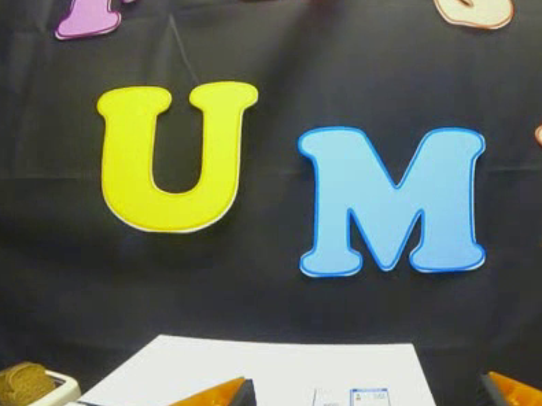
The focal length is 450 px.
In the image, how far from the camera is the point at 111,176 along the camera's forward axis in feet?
2.650

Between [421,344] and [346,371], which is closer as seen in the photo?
[346,371]

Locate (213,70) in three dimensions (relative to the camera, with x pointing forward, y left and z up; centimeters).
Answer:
(79.0, 11.7, 27.8)

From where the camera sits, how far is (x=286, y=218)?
78.6 cm

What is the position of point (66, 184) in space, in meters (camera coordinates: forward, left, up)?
(0.818, 0.417, 0.040)

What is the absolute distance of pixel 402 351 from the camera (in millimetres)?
582

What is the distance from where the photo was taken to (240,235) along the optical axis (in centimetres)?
79.3

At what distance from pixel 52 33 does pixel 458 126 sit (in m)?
0.898

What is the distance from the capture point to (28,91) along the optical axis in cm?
83.1

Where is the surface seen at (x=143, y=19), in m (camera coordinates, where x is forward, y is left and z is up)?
(0.813, 0.284, 0.420)

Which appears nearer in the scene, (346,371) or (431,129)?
(346,371)

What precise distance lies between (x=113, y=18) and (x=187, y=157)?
0.394 m

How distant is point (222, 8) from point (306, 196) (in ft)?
1.491

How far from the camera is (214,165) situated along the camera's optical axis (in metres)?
0.782

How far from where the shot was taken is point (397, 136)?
76.6 cm

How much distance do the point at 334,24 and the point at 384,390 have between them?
726 millimetres

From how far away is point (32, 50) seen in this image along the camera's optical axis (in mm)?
833

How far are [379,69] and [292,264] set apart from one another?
0.441 m

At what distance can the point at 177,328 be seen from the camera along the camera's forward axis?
0.800 metres

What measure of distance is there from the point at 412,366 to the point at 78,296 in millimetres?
646
